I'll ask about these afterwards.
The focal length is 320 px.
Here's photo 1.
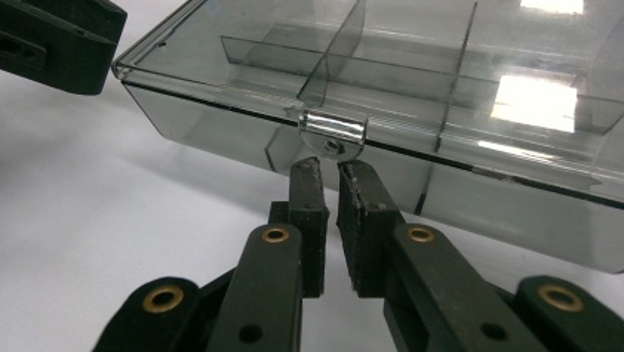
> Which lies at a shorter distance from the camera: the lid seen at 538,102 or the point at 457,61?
The lid seen at 538,102 is the nearer one.
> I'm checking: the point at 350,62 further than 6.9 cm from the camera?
yes
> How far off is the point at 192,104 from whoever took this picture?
Approximately 11.5 cm.
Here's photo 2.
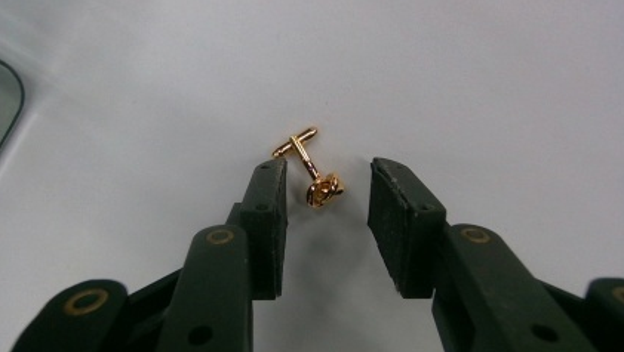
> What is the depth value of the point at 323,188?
10.5 cm.
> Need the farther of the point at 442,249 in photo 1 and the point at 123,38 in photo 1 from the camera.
It's the point at 123,38 in photo 1.
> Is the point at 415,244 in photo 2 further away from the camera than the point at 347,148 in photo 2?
no
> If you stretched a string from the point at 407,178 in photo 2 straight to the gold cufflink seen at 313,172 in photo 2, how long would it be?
Estimated: 3.5 cm.
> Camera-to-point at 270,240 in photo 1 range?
That's 6.3 cm.
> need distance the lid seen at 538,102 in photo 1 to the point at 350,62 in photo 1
9.0 cm
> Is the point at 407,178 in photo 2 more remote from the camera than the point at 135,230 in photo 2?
no
